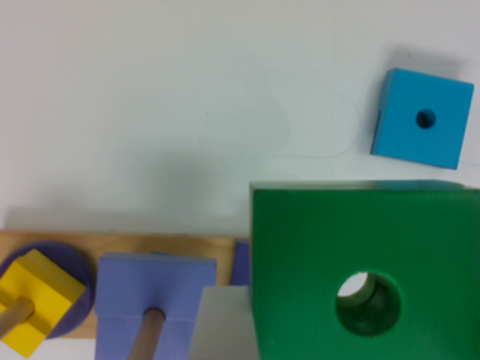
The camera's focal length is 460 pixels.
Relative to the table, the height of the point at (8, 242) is 1.7 cm.
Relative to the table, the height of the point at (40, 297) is 6.8 cm.
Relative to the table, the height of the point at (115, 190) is 0.0 cm.
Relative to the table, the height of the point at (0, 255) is 1.9 cm.
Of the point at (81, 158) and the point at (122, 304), the point at (81, 158) is lower.
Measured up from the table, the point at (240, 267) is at 3.8 cm.
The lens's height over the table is 39.4 cm.
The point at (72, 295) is 6.1 cm above the table.
